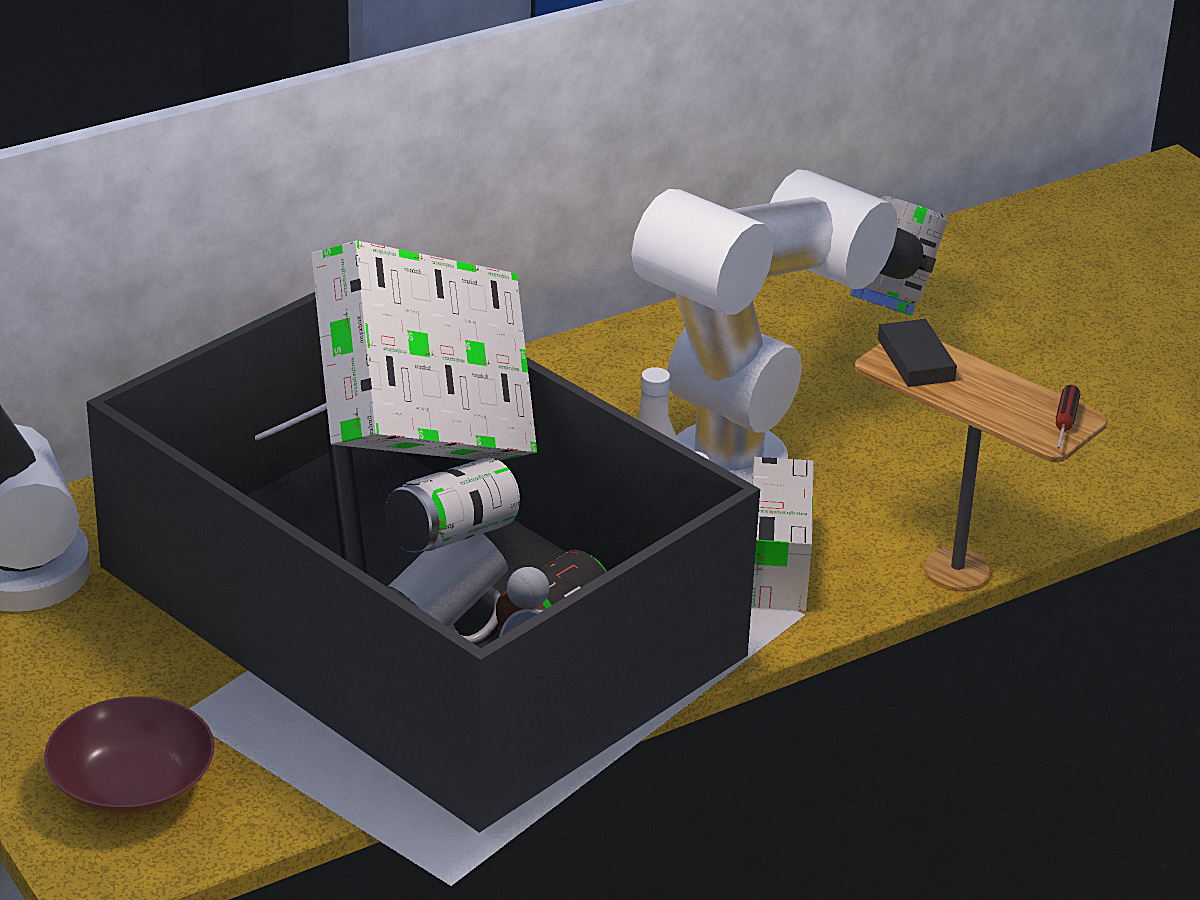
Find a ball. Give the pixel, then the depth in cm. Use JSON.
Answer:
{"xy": [528, 588], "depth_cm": 291.3}

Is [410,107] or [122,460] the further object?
[410,107]

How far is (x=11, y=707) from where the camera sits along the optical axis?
3.01 meters

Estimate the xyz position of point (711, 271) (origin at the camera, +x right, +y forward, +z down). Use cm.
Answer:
(11.8, 308.0, -18.9)

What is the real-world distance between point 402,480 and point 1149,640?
1483 mm

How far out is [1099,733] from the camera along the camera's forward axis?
4.19 metres

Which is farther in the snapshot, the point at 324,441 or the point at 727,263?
the point at 324,441

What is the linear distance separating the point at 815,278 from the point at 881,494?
476 millimetres

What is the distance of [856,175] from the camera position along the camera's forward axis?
386.0 cm

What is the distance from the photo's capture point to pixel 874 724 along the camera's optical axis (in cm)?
419.1

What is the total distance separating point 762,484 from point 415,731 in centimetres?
54.8

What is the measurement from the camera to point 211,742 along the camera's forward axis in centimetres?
291.2

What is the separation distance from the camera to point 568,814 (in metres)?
4.01

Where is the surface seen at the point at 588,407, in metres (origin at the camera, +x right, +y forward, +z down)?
(-0.012, 3.119, -0.046)

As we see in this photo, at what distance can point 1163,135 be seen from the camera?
5.67 meters

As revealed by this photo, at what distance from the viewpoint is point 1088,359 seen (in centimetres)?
361.7

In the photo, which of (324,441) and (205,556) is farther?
(324,441)

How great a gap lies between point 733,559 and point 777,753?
1.17 meters
